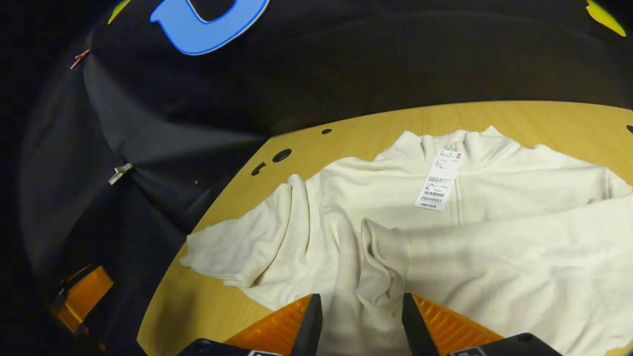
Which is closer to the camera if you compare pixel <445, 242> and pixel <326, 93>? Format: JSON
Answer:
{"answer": "pixel <445, 242>"}
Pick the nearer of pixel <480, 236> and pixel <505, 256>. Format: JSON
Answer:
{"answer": "pixel <505, 256>"}
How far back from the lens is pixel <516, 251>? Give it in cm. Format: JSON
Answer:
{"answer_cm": 13.8}
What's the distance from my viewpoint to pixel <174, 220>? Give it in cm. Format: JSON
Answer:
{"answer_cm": 74.2}
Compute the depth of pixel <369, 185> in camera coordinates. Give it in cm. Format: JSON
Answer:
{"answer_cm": 32.2}
